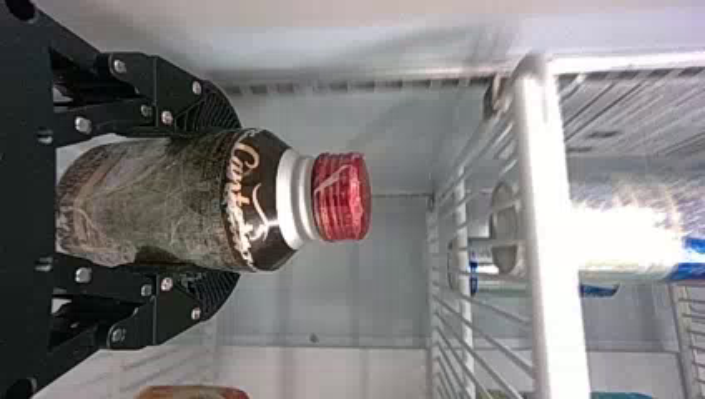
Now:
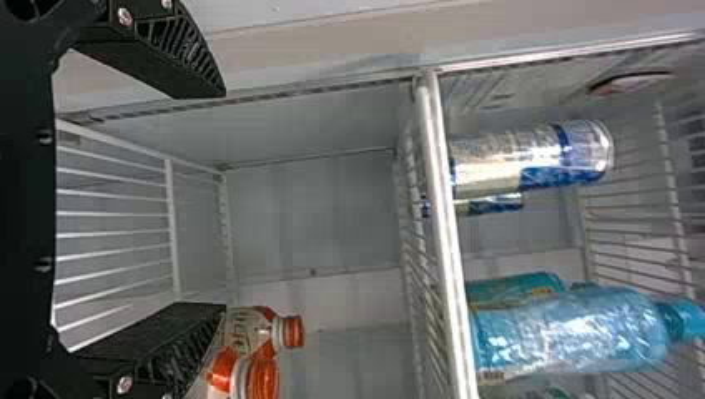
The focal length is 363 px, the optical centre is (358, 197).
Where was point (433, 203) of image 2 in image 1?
[533, 294]
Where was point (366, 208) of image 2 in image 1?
[389, 266]
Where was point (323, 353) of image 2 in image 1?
out of view
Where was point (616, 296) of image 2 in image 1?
out of view
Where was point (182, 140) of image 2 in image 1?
hidden
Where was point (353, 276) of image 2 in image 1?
[363, 353]
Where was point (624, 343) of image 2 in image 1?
out of view
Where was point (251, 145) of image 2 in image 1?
hidden
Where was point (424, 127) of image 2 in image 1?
[525, 146]
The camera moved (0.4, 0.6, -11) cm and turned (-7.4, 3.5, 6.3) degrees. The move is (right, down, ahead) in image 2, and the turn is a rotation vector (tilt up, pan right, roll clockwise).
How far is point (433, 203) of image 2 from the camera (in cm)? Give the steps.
Match in image 1: (533, 294)
Lens distortion: small
Corrected for the turn = (533, 294) rotated by (7.4, -3.5, -6.3) degrees = (510, 226)
Disparity in x = 510 - 433 = 77 px
Pixels from centre = 510 - 358 = 152 px
Depth = (focal length * move right - pixels from centre * move ahead) / disparity = (363 * 0.4 - 152 * (-11)) / 77 = (145.2 - (-1672)) / 77 = 1817.2 / 77 = 23.6 cm
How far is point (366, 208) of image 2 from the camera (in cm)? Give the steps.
Match in image 1: (389, 266)
Lens distortion: small
Corrected for the turn = (389, 266) rotated by (7.4, -3.5, -6.3) degrees = (371, 216)
Disparity in y = 216 - 208 = 8 px, too small to triangulate
Depth by eye: about 58.6 cm
